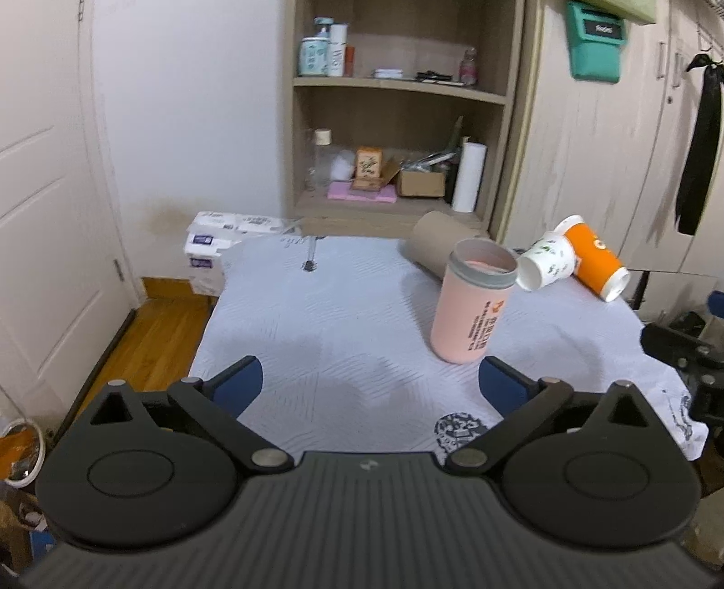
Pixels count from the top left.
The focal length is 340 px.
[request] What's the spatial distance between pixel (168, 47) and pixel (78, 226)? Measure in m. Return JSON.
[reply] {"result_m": 0.705}
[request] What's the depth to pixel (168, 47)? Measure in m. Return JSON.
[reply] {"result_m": 0.765}
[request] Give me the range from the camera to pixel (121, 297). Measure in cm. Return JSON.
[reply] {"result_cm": 122.2}
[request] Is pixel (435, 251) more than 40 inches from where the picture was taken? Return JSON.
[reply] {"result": false}
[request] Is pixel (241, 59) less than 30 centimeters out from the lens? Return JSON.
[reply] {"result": false}
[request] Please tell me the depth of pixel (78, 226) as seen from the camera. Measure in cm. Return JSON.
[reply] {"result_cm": 89.4}
